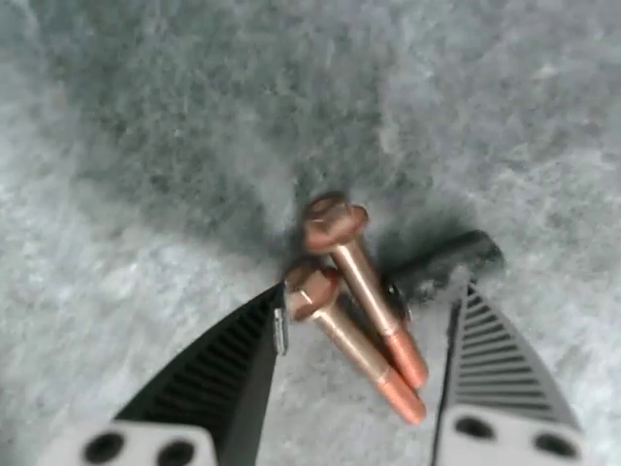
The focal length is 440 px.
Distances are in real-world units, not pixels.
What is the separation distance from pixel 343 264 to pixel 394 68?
0.061 meters

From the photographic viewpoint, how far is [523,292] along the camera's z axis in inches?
6.47

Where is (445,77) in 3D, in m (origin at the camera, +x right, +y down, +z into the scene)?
(0.042, -0.048, 0.137)

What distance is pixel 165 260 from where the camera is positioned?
0.420 feet

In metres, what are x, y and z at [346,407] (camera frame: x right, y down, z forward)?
(0.013, 0.062, 0.156)

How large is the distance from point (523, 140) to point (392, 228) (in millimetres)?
54

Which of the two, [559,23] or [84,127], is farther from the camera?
[559,23]

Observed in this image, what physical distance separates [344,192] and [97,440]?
92mm

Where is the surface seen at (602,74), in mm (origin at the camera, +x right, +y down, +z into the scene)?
(100, -55, 151)

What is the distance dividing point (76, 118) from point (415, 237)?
10.6cm

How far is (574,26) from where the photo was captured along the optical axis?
144 mm

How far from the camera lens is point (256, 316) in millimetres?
115

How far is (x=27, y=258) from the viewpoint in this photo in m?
0.118

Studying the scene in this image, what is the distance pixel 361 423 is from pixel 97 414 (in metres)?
0.088

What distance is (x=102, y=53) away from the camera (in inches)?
4.42

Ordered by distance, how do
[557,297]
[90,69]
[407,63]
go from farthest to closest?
[557,297], [407,63], [90,69]

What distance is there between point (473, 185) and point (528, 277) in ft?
0.144

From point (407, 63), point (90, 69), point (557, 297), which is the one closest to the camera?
point (90, 69)

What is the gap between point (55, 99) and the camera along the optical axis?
0.112 metres

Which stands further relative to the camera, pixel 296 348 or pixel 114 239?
pixel 296 348

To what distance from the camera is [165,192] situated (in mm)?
124

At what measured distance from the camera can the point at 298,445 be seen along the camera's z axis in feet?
0.507
